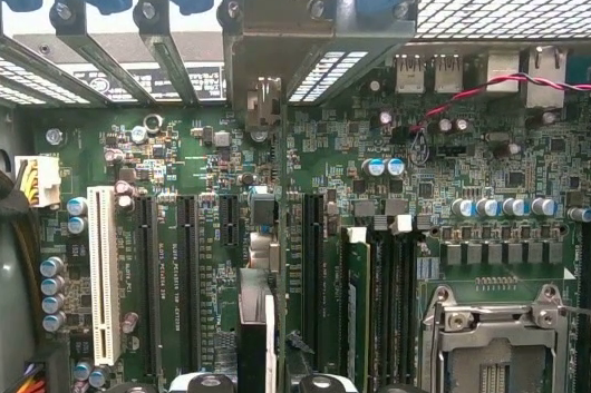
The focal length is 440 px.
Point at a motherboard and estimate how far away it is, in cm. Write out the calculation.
Pixel: (413, 249)
Endpoints: (44, 280), (580, 254)
Apparent size = √((580 - 44)² + (280 - 254)²) = 537 px
True size ≈ 27.0 cm
Depth = focal length × true size / apparent size = 440 × 27.0 / 537 = 22.1 cm
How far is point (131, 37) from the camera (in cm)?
11.3
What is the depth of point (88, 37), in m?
0.110
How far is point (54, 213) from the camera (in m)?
0.216
